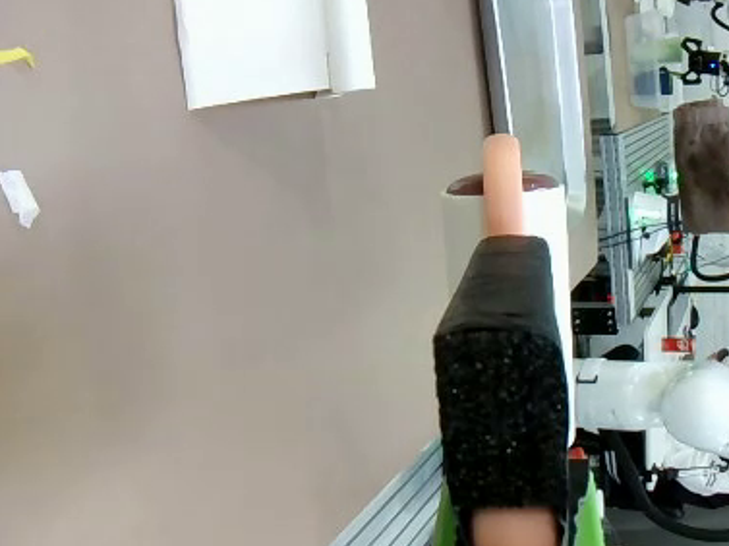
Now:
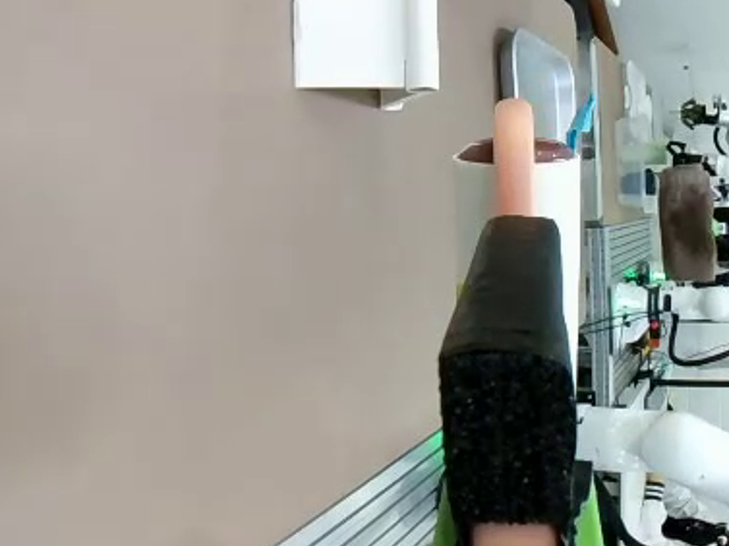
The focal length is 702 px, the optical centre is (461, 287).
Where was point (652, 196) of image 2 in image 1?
[668, 96]
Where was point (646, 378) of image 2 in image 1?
[669, 285]
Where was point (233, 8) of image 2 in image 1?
[84, 31]
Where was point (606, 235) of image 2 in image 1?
[620, 142]
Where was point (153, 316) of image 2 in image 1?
[35, 458]
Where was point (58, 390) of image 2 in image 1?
out of view
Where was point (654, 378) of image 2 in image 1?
[677, 285]
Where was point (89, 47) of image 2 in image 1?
out of view
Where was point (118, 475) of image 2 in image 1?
out of view
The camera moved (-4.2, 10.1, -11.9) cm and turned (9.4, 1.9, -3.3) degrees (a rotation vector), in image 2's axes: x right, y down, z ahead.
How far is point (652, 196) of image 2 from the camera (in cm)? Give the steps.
In image 1: (668, 96)
Lens distortion: too large to triangulate
Depth by eye ~ 248.6 cm
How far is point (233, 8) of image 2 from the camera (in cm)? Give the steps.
In image 1: (84, 31)
Lens distortion: too large to triangulate
Depth by eye ~ 44.2 cm
